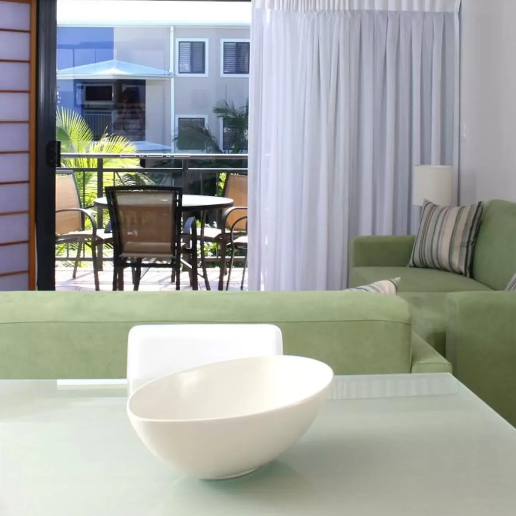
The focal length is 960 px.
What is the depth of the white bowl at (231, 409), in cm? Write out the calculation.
Edge pixels: (128, 417), (334, 375)
Physical size ≈ 35.6 cm
Apparent size = √((334 - 128)² + (417 - 375)²) = 210 px
Distance from the camera = focal length × physical size / apparent size = 960 × 35.6 / 210 = 162.7 cm
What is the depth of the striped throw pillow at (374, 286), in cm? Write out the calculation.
Edge pixels: (348, 288), (400, 278)
Physical size ≈ 16.6 cm
Apparent size = √((400 - 348)² + (288 - 278)²) = 53 px
Distance from the camera = focal length × physical size / apparent size = 960 × 16.6 / 53 = 300.7 cm
